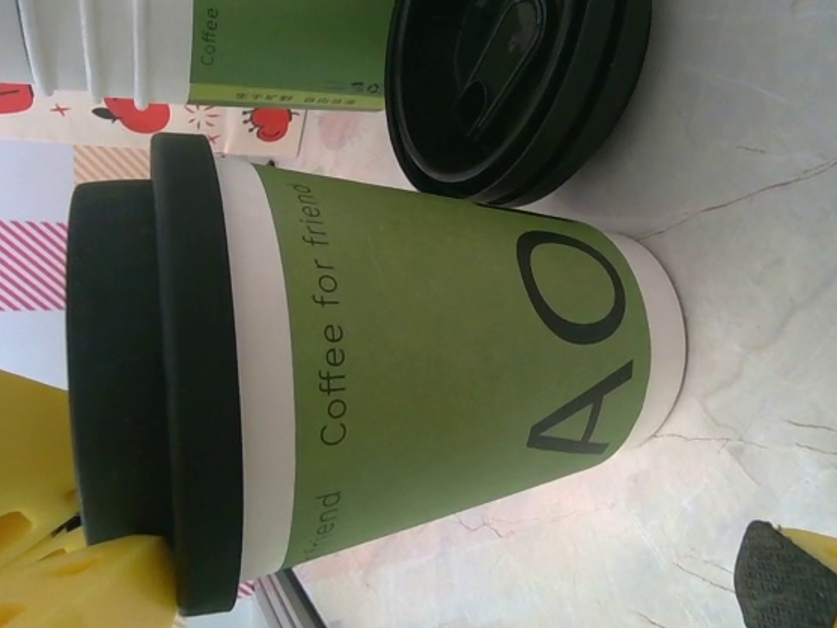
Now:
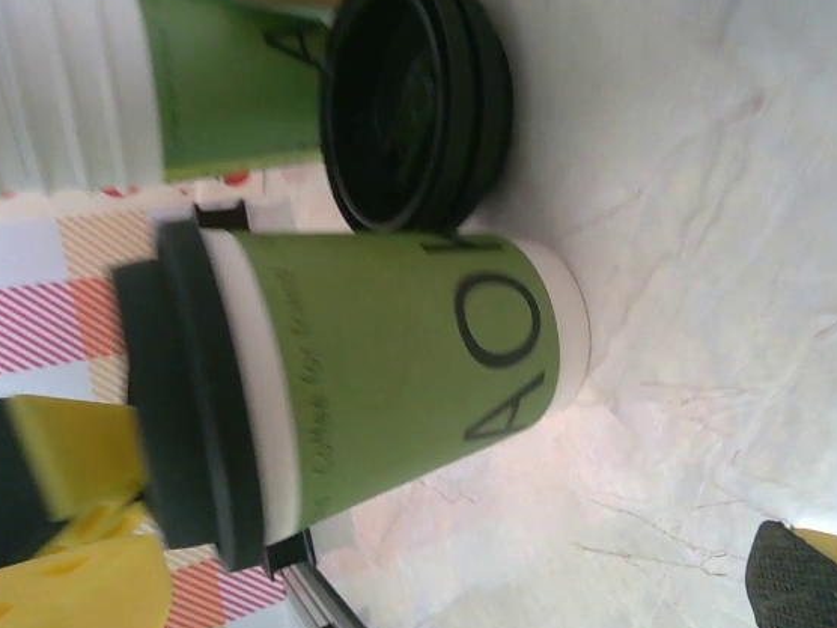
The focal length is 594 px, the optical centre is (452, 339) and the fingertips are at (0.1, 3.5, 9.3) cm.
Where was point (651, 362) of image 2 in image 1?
[814, 395]
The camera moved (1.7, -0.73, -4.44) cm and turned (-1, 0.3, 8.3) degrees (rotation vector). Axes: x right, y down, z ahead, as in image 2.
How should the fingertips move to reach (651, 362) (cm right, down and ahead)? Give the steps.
Same point in image 1: (814, 395)
Lens distortion: small
With the camera's turn undone = (814, 395) rotated by (1, -0.3, -8.3) degrees = (813, 332)
Disparity in x = 813 − 651 = 162 px
Pixels from centre = 813 − 452 = 361 px
Depth = (focal length × move right − pixels from centre × move ahead) ÷ disparity = (594 × 1.7 − 361 × (-4.44)) ÷ 162 = (1009.8 − (-1602.84)) ÷ 162 = 2612.64 ÷ 162 = 16.1 cm
Right of the camera = (x − centre x) × depth ÷ focal length = (651 − 452) × 16.1 ÷ 594 = 5.4 cm
Down from the camera = (y − centre y) × depth ÷ focal length = (362 − 339) × 16.1 ÷ 594 = 0.6 cm
Offset = (right, down, depth) − fingertips = (5.4, 0.6, 16.1) − (0.1, 3.5, 9.3) = (5.3, -2.9, 6.8) cm
Would the fingertips close on that exact spot? no
